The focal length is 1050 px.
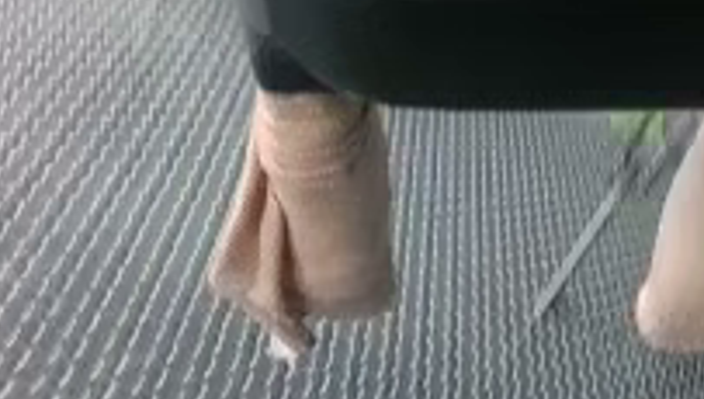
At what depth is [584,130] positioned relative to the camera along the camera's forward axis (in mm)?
1038

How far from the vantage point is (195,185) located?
667 millimetres

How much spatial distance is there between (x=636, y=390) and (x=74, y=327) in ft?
1.213

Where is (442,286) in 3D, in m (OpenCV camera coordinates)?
(0.060, 0.058, 0.695)

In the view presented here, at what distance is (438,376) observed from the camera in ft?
2.019

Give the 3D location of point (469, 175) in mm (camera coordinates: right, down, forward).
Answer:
(95, -20, 848)

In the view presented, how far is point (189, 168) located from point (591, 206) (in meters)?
0.380

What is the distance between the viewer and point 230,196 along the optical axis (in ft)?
2.213

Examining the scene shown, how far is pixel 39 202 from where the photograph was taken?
595mm

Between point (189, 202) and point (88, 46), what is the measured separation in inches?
6.47

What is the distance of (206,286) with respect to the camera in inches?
23.37

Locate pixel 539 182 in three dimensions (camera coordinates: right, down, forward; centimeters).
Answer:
(16.1, -1.5, 89.8)

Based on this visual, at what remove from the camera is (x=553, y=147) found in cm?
97.1

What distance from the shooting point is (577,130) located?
1.029 meters

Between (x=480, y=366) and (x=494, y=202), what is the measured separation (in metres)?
0.216

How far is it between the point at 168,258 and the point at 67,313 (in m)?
0.079

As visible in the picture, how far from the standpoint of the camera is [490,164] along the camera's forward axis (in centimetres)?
87.9

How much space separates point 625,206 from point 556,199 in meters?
0.090
